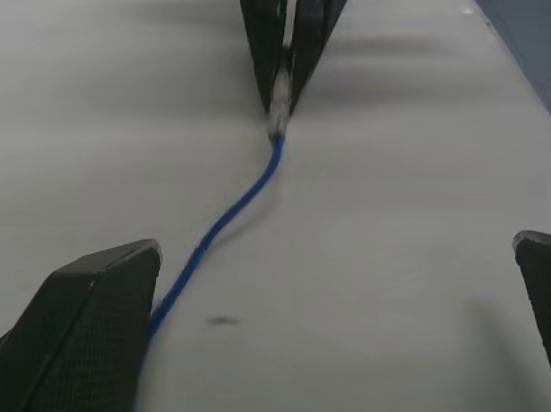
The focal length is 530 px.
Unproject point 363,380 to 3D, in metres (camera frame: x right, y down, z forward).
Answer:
(0.018, 0.035, 0.105)

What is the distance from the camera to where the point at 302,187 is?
0.142 meters

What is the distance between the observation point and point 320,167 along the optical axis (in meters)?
0.148

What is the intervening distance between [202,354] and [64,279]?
4.4 cm

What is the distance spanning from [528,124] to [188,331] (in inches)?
4.86

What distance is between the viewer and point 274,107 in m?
0.153

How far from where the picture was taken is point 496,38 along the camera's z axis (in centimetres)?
20.1

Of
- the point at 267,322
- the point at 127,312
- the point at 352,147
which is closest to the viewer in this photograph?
the point at 127,312

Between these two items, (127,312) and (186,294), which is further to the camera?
(186,294)

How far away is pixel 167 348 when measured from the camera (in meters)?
0.110

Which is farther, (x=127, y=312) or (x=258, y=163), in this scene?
(x=258, y=163)

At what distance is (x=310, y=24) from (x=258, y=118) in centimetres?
3.2

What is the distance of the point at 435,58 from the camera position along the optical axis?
0.623ft

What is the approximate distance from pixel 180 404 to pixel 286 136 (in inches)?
3.29

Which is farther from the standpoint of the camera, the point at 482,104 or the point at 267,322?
the point at 482,104

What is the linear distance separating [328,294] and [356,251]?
0.014m

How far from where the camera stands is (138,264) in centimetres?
9.0

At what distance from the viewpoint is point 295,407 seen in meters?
0.102

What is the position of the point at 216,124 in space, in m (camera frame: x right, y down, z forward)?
(-0.018, -0.025, 0.160)

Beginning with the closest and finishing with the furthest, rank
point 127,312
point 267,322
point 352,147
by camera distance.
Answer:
1. point 127,312
2. point 267,322
3. point 352,147

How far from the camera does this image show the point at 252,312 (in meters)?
0.116

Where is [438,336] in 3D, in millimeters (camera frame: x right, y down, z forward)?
(35, 28, 110)

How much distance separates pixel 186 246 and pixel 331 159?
0.050 meters
